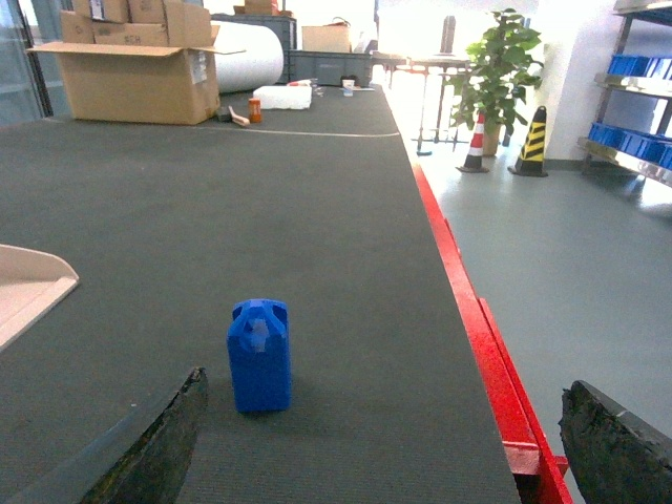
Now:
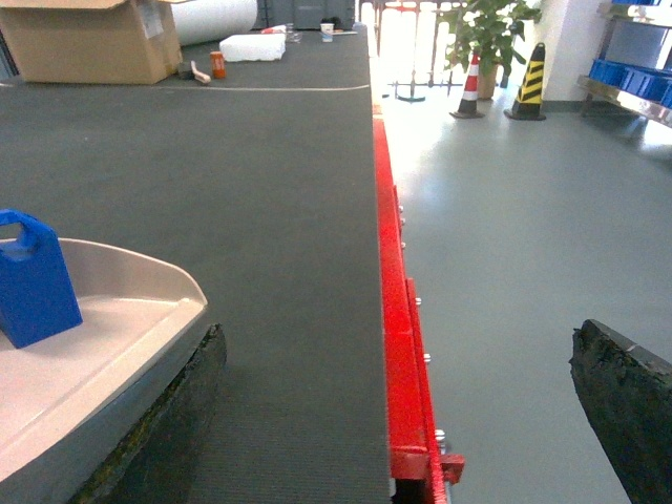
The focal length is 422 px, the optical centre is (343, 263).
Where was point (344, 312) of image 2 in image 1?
[428, 324]
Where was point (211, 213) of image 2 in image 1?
[277, 236]
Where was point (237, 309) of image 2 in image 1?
[326, 318]
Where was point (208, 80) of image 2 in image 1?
[247, 123]
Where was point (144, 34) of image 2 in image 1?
[191, 79]
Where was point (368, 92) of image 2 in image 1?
[398, 139]
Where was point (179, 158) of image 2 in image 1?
[234, 187]
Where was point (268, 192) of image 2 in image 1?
[326, 220]
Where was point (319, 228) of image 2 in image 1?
[383, 252]
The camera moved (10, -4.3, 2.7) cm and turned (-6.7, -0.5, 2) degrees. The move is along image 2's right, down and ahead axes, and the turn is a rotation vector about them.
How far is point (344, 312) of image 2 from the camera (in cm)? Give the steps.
Match in image 1: (428, 324)
Lens distortion: small
Corrected for the turn = (428, 324) rotated by (6.7, 0.5, -2) degrees = (432, 271)
Parallax in x = 432 - 344 = 88 px
Pixels from centre = 432 - 343 = 89 px
Depth = (focal length × move right - pixels from centre × move ahead) / parallax = (422 × 10 - 89 × 2.7) / 88 = (4220 - 240.3) / 88 = 3979.7 / 88 = 45.2 cm
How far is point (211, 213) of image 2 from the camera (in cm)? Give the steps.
Match in image 1: (277, 236)
Lens distortion: small
Corrected for the turn = (277, 236) rotated by (6.7, 0.5, -2) degrees = (278, 188)
Parallax in x = 278 - 211 = 67 px
Pixels from centre = 278 - 343 = -65 px
Depth = (focal length × move right - pixels from centre × move ahead) / parallax = (422 × 10 - (-65) × 2.7) / 67 = (4220 - (-175.5)) / 67 = 4395.5 / 67 = 65.6 cm
